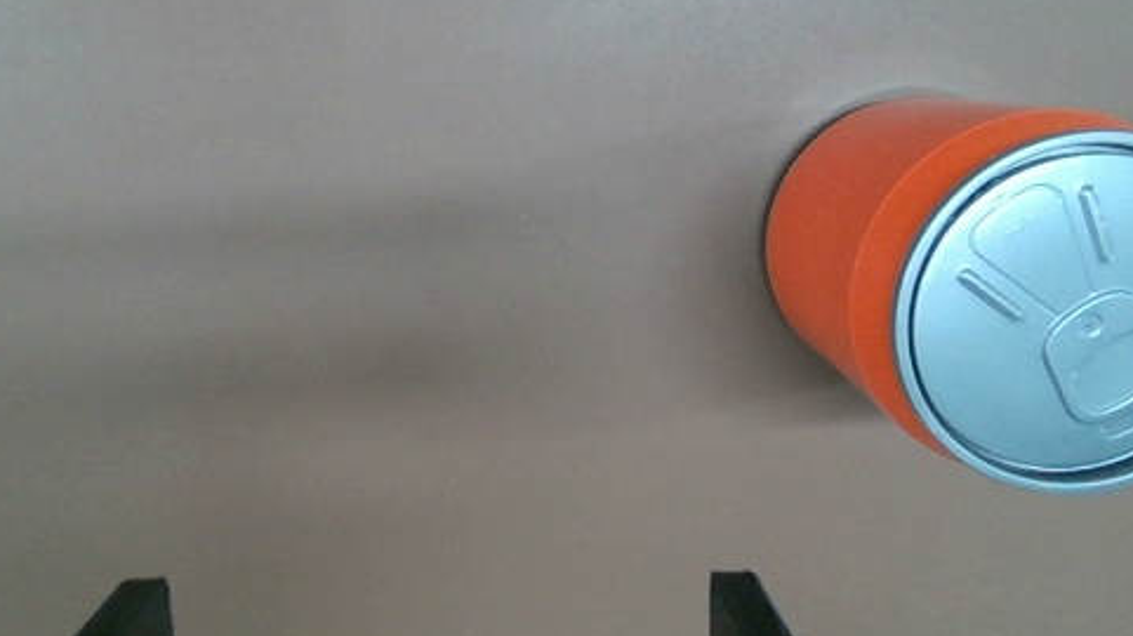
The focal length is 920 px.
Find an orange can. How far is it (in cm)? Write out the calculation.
Location: (1023, 276)
Endpoints: (1008, 107), (1008, 479)
Span in pixels = 479 − 107 = 372 px
Actual span ≈ 17.2 cm
Distance from the camera = focal length × actual span / span in pixels = 920 × 17.2 / 372 = 42.5 cm
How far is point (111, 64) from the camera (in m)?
0.598
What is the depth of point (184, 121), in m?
0.604
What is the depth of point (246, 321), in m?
0.631
